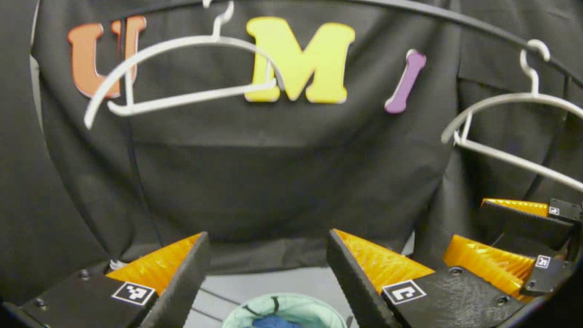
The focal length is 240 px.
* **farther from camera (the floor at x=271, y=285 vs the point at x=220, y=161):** floor at x=271, y=285
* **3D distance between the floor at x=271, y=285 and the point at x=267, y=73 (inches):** 48.2
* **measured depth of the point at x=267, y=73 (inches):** 23.9
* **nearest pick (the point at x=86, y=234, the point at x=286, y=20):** point at x=286, y=20
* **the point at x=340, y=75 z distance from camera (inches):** 26.8
